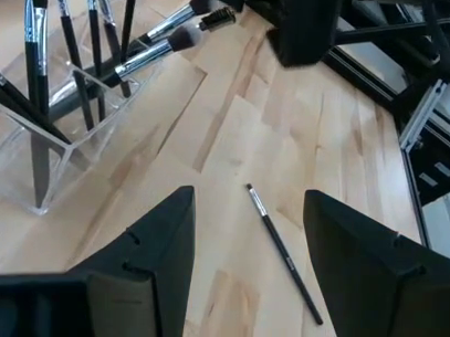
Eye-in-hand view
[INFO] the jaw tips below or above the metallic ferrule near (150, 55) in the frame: below
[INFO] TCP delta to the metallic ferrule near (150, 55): left 66 mm, up 23 mm and forward 188 mm
